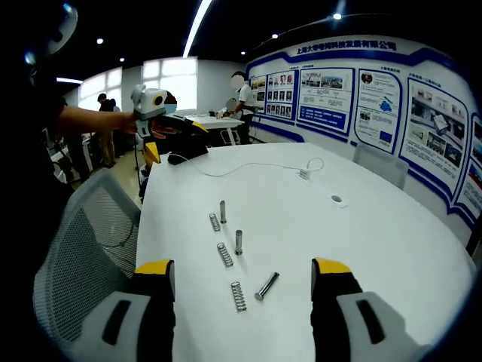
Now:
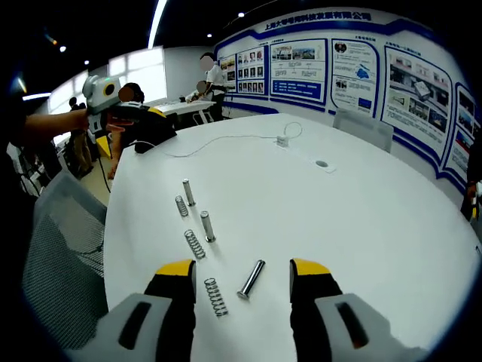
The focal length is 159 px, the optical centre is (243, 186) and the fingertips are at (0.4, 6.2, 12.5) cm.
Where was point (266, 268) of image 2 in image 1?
[279, 279]
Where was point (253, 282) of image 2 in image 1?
[268, 288]
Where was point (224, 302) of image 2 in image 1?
[245, 301]
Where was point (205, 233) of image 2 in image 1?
[235, 247]
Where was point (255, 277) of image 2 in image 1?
[270, 284]
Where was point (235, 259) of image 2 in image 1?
[256, 269]
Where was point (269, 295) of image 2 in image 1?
[280, 299]
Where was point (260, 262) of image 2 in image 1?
[275, 273]
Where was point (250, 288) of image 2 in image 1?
[265, 292]
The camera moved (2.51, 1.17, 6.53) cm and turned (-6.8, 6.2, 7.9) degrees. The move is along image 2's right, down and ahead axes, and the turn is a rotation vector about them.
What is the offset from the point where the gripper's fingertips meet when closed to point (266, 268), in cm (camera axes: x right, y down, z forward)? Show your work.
In image 1: (279, 279)
Lens distortion: too large to triangulate
Estimated depth ≈ 19.7 cm
Right of the camera ≈ 3.1 cm
Down from the camera ≈ 11.2 cm
From the fingertips = (right, down, depth) − fingertips = (3.1, 11.2, 19.7) − (0.4, 6.2, 12.5) = (2.7, 5.0, 7.2) cm
Between the fingers? no
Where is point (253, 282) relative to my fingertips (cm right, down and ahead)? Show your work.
In image 1: (268, 288)
Lens distortion: too large to triangulate
Estimated depth ≈ 17.6 cm
Right of the camera ≈ 1.2 cm
Down from the camera ≈ 12.2 cm
From the fingertips = (right, down, depth) − fingertips = (1.2, 12.2, 17.6) − (0.4, 6.2, 12.5) = (0.8, 6.0, 5.1) cm
Between the fingers? no
